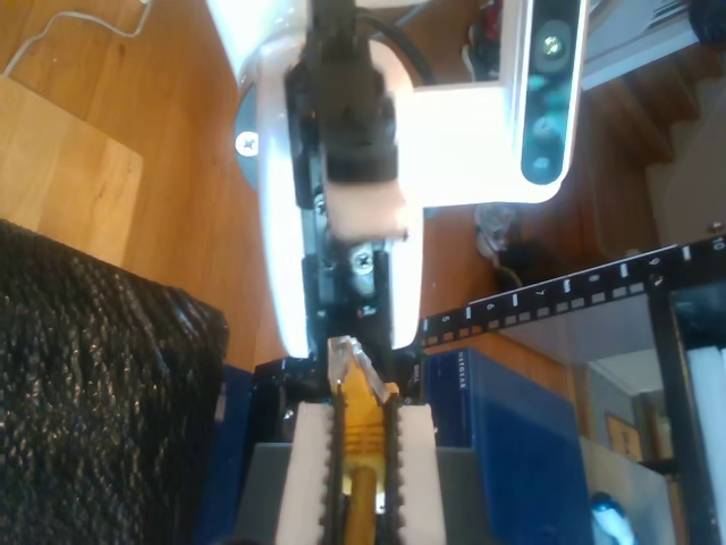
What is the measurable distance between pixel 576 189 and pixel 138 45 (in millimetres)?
2695

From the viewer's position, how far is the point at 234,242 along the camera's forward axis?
6.154 feet

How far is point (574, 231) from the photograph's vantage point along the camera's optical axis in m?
3.770

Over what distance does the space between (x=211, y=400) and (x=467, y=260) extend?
9.859 feet

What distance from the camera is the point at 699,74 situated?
161.98 inches

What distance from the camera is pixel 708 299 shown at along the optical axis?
47.2cm

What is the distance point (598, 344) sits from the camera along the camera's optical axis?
1.767 feet

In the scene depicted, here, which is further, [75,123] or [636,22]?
[636,22]

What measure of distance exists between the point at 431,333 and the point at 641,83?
4.058 meters

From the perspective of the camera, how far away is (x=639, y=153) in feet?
14.882

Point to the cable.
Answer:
(361,437)

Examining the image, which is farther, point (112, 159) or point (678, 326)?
point (112, 159)

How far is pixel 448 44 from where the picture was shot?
12.001 feet

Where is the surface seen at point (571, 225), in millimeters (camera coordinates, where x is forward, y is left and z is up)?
(3794, -1093, 246)

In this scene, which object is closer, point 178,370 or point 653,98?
point 178,370

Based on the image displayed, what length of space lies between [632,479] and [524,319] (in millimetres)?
438

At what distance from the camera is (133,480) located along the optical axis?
0.544 m

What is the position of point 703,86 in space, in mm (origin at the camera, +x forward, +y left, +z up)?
(4351, -2077, 1147)
